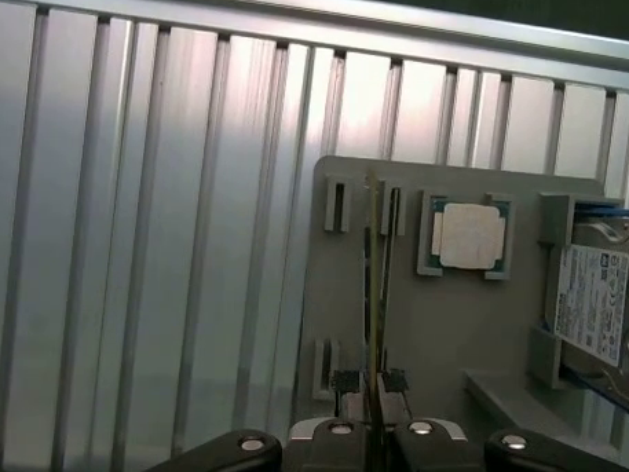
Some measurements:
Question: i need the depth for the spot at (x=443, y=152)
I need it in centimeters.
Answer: ~37.5 centimeters.

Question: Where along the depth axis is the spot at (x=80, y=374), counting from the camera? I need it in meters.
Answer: ~0.377 meters.

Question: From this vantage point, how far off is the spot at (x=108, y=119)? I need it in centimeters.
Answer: ~36.8 centimeters.

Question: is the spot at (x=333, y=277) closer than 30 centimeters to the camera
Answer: Nope.

